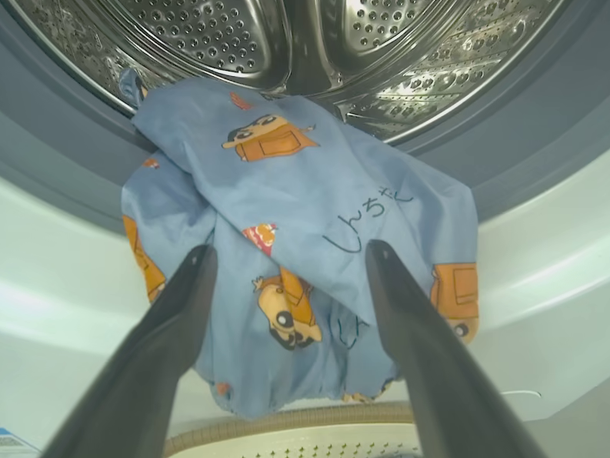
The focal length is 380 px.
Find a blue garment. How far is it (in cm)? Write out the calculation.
Location: (302, 195)
Endpoints: (131, 244), (477, 237)
Span in the image = √((477 - 131)² + (244 - 237)²) = 346 px
Actual span ≈ 14.9 cm
Depth = focal length · actual span / span in the image = 380 · 14.9 / 346 = 16.4 cm
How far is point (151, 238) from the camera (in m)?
0.158
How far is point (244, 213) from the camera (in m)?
0.160
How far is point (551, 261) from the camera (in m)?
0.207
